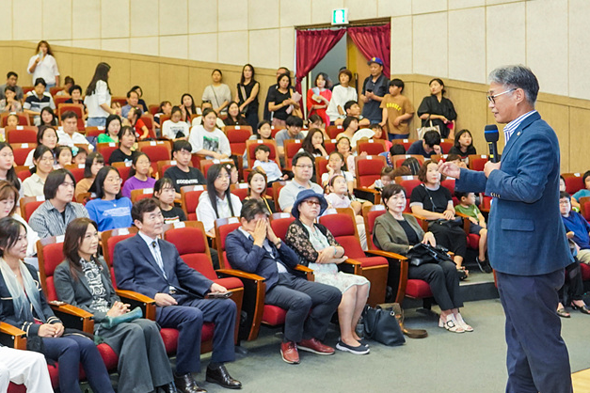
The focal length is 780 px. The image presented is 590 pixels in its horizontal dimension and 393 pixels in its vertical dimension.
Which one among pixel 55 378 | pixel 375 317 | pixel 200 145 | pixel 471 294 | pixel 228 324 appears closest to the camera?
pixel 55 378

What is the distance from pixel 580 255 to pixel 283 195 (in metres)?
2.33

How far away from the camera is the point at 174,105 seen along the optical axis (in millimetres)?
10246

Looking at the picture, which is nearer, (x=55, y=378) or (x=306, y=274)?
(x=55, y=378)

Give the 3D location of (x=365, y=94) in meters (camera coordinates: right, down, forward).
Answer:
(0.85, -1.27, 9.78)

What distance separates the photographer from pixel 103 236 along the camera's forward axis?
13.9 feet

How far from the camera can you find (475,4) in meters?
9.14

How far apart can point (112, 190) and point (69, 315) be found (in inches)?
60.1

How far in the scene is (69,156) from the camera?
228 inches

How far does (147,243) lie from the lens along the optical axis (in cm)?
417

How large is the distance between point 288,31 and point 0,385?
8.22 metres

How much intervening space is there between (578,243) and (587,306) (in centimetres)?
54

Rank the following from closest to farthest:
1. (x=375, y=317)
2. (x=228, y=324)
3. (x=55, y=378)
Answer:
(x=55, y=378)
(x=228, y=324)
(x=375, y=317)

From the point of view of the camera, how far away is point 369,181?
734 centimetres

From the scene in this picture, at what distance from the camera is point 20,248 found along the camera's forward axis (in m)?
3.48

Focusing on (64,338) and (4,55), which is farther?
(4,55)

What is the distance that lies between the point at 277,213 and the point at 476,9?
15.5ft

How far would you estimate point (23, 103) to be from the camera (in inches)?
386

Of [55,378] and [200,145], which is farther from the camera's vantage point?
[200,145]

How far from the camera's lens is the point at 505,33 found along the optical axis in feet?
29.2

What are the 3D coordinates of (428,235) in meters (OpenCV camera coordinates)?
(0.92, 0.27, 5.64)

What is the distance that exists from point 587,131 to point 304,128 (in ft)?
9.76

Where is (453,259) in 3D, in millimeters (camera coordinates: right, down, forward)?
(1126, 450, 5889)
